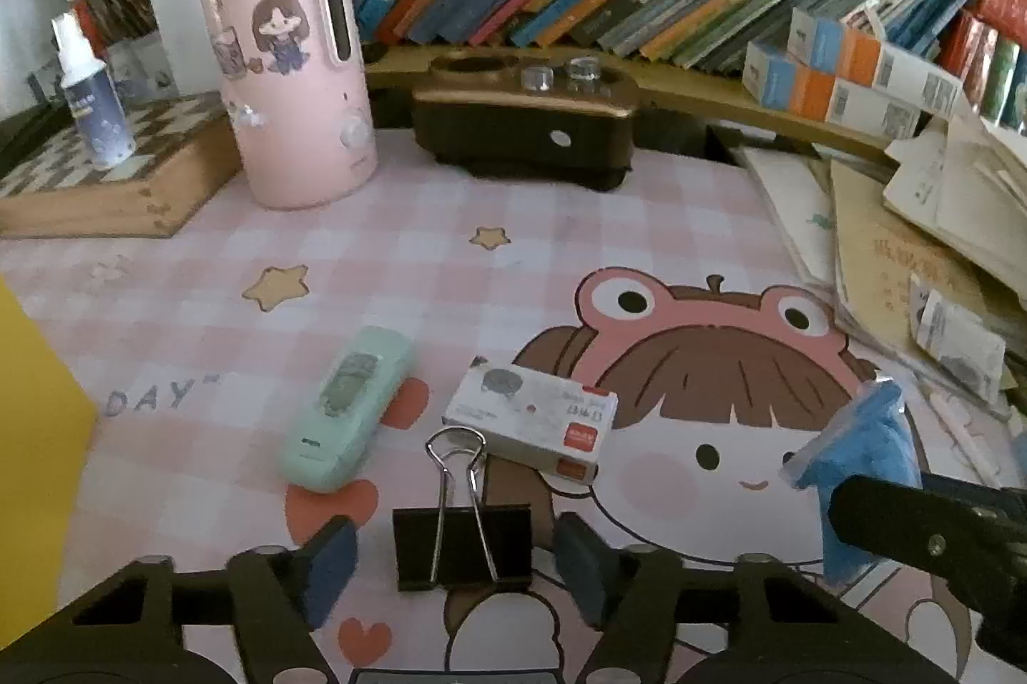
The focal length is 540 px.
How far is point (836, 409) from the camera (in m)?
0.19
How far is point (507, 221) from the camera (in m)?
0.28
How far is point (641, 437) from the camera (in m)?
0.19
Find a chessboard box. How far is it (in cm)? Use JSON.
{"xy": [184, 156], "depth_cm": 28.9}
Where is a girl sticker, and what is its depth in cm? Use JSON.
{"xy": [279, 23], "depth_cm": 20.9}
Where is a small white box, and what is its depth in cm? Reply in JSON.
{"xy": [538, 420], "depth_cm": 17.8}
